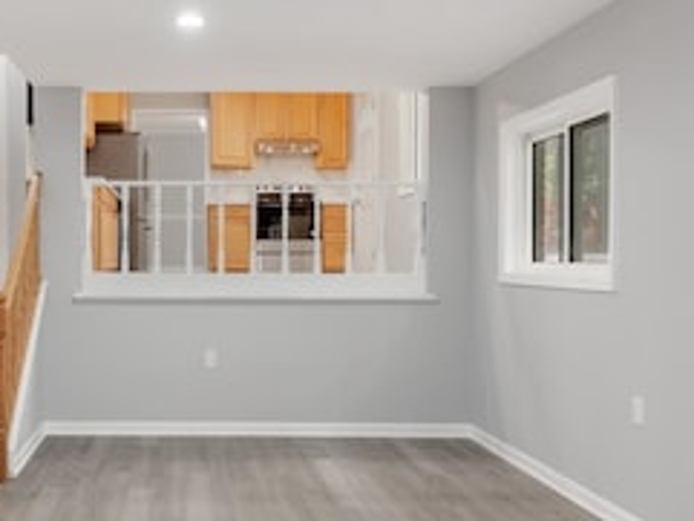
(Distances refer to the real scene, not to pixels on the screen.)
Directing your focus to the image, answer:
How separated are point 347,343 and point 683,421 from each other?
8.87ft

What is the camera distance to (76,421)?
5.77 m

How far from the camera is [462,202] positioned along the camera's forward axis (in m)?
6.27

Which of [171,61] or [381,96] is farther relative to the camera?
[381,96]

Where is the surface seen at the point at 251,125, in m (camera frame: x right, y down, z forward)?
(-0.94, -1.28, 8.55)

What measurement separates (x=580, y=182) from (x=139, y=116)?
5.13 m

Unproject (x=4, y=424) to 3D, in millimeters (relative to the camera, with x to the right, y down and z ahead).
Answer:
(-1806, 866, 4512)

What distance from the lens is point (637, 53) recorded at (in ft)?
13.5

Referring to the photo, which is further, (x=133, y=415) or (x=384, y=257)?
(x=384, y=257)

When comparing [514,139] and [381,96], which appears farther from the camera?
[381,96]

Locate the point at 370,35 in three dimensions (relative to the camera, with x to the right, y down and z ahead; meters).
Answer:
(0.09, -1.14, 4.69)

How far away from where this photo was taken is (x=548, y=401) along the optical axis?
16.5 ft

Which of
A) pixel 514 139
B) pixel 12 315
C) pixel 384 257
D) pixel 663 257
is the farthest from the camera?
pixel 384 257

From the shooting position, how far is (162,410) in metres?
5.91

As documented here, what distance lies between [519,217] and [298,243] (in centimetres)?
216

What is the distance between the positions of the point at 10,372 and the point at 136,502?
42.2 inches

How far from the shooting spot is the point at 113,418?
584 centimetres

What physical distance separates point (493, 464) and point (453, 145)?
213cm

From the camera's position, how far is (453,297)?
6.23 metres

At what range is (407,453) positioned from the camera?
562 centimetres

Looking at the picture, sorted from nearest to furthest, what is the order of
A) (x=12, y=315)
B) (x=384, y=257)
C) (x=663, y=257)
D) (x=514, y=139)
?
1. (x=663, y=257)
2. (x=12, y=315)
3. (x=514, y=139)
4. (x=384, y=257)

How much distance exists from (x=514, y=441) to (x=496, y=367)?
50cm

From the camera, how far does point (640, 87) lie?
4.09 m
